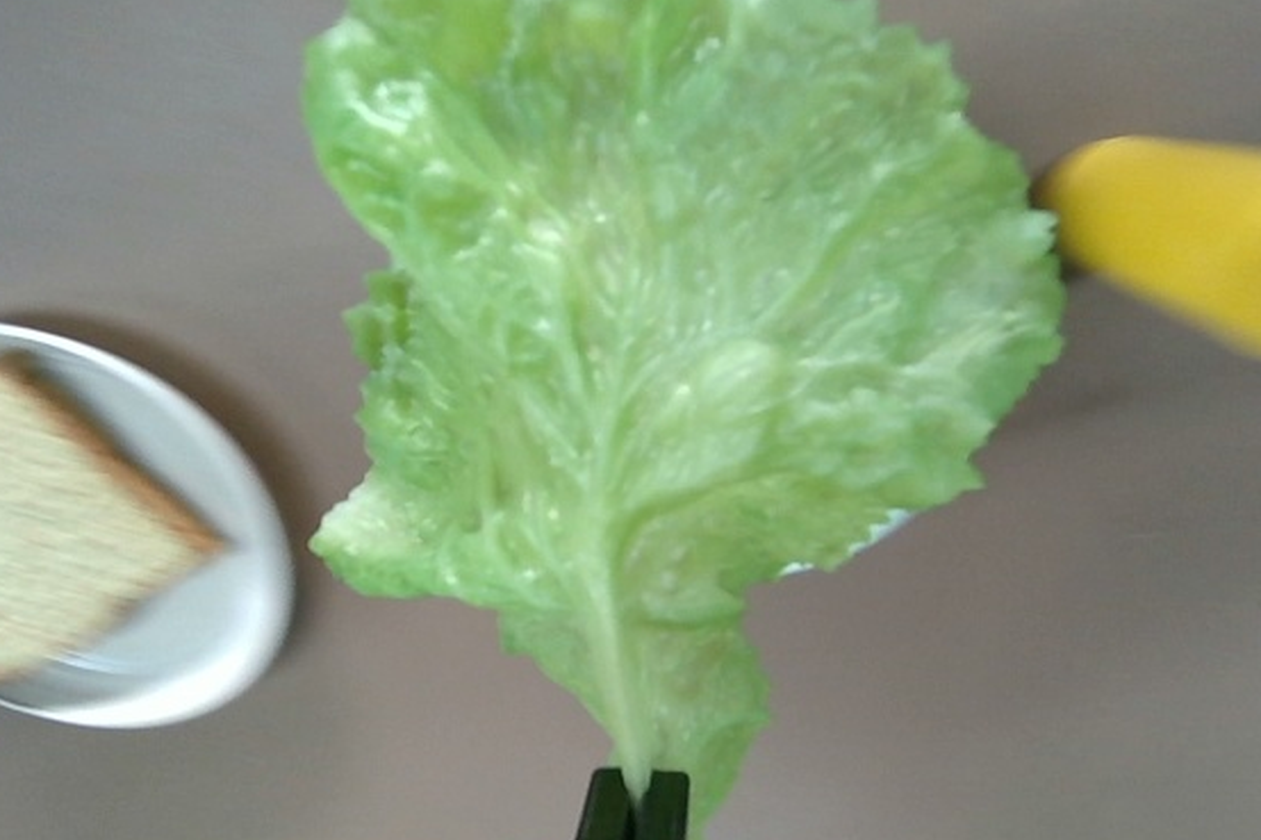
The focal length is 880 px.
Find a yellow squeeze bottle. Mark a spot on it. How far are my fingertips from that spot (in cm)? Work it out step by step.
Where the fingertips would meet: pixel (644, 825), depth ≈ 16.4 cm
Yellow squeeze bottle: pixel (1241, 240), depth ≈ 22.6 cm
Forward = object depth - fingertip depth = 22.6 - 16.4 = 6.2 cm
Right of the fingertips ≈ 15.1 cm
Down from the fingertips ≈ -12.8 cm
Distance = √(forward² + right² + down²) = √(6.2² + 15.1² + (-12.8)²) = 20.7 cm
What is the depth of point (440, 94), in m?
0.125
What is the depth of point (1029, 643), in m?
0.442
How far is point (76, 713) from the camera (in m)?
0.424
